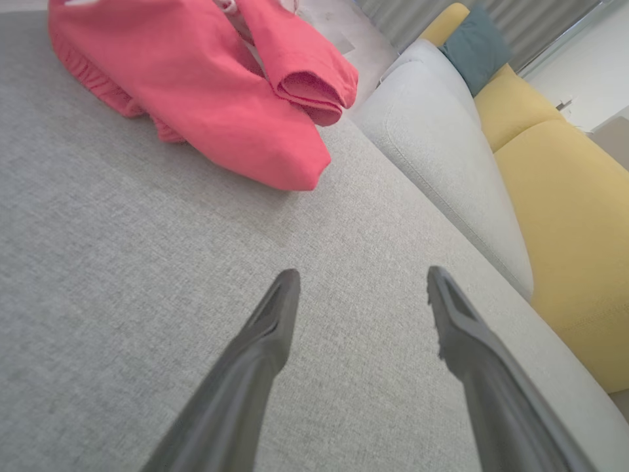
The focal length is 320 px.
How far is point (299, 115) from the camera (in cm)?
19.8
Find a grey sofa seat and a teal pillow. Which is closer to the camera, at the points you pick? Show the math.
Grey sofa seat: at (118, 246), depth ≈ 14.0 cm
Teal pillow: at (476, 50), depth ≈ 232.5 cm
Depths: 14.0 < 232.5
Answer: grey sofa seat
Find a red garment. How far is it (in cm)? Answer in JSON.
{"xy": [156, 54], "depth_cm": 14.6}
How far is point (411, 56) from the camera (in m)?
1.59
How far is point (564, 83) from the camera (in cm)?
222.5
